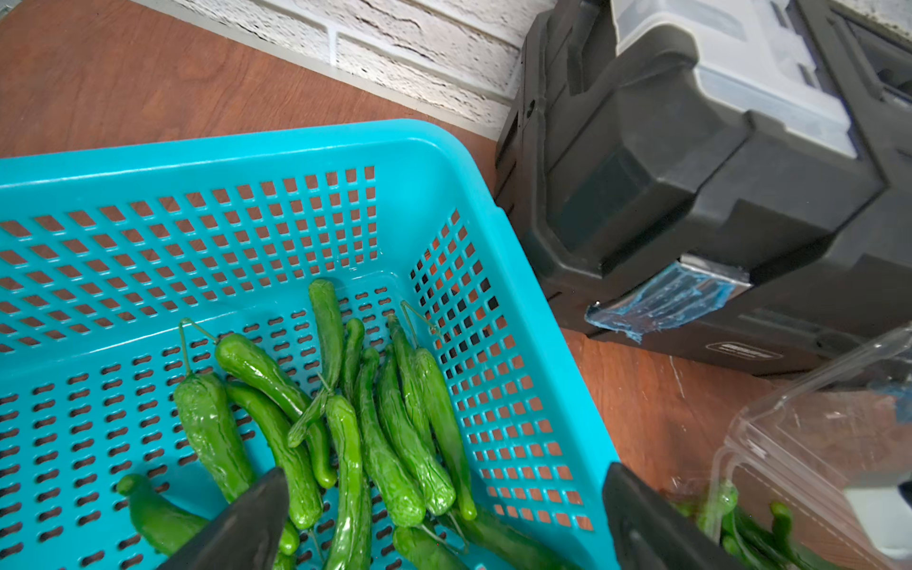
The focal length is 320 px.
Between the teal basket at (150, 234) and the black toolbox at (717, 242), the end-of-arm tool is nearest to the black toolbox.
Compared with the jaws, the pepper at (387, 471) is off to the left.
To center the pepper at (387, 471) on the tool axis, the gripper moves 1.3 inches left and 2.7 inches down.
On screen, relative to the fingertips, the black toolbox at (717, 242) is higher.
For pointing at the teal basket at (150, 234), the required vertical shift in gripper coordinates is up.
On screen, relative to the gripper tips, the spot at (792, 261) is higher.
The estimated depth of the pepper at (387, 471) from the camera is 6.7 inches.
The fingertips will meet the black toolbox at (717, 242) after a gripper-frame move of 4.7 inches right, 1.7 inches up and 3.0 inches forward.
